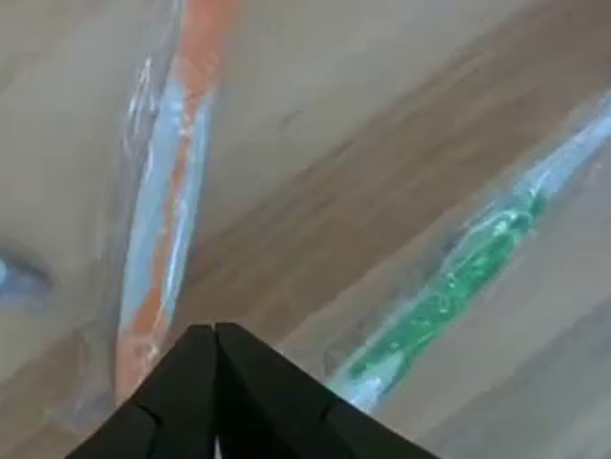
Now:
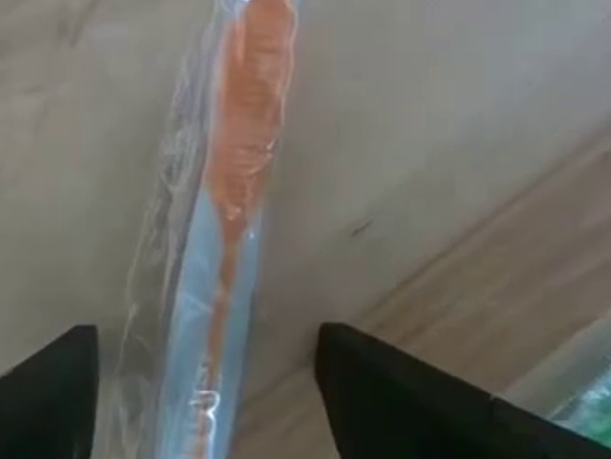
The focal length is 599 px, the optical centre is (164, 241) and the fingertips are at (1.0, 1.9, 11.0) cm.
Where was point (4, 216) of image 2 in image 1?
[16, 98]
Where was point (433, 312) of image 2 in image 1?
[342, 185]
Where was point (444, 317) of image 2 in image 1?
[351, 190]
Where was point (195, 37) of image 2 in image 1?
out of view
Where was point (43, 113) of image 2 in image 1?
[53, 12]
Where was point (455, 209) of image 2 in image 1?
[358, 108]
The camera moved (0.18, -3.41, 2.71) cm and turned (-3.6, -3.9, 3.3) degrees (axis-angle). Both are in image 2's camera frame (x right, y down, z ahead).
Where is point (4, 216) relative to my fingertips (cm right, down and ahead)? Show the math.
In image 1: (16, 98)
Lens distortion: small
Corrected for the turn = (16, 98) rotated by (3.6, 3.9, -3.3) degrees = (47, 68)
Shift in y = 68 - 216 = -148 px
Pixels from centre = 68 - 241 = -173 px
Depth = (focal length × move down - pixels from centre × move ahead) / shift = (599 × (-3.41) - (-173) × 2.71) / (-148) = (-2042.59 - (-468.83)) / (-148) = -1573.76 / (-148) = 10.6 cm
Right of the camera = (x - centre x) × depth / focal length = (4 - 164) × 10.6 / 599 = -2.8 cm
Down from the camera = (y - centre y) × depth / focal length = (216 - 241) × 10.6 / 599 = -0.4 cm
Offset = (right, down, depth) - fingertips = (-2.8, -0.4, 10.6) - (1.0, 1.9, 11.0) = (-3.8, -2.3, -0.4) cm
Would the fingertips close on that exact spot? no
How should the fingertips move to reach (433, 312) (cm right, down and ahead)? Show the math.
In image 1: (342, 185)
Lens distortion: small
Corrected for the turn = (342, 185) rotated by (3.6, 3.9, -3.3) degrees = (384, 133)
Shift in y = 133 - 312 = -179 px
Pixels from centre = 133 - 241 = -108 px
Depth = (focal length × move down - pixels from centre × move ahead) / shift = (599 × (-3.41) - (-108) × 2.71) / (-179) = (-2042.59 - (-292.68)) / (-179) = -1749.91 / (-179) = 9.8 cm
Right of the camera = (x - centre x) × depth / focal length = (433 - 164) × 9.8 / 599 = 4.4 cm
Down from the camera = (y - centre y) × depth / focal length = (312 - 241) × 9.8 / 599 = 1.2 cm
Offset = (right, down, depth) - fingertips = (4.4, 1.2, 9.8) - (1.0, 1.9, 11.0) = (3.4, -0.7, -1.2) cm
Would the fingertips close on that exact spot? maybe
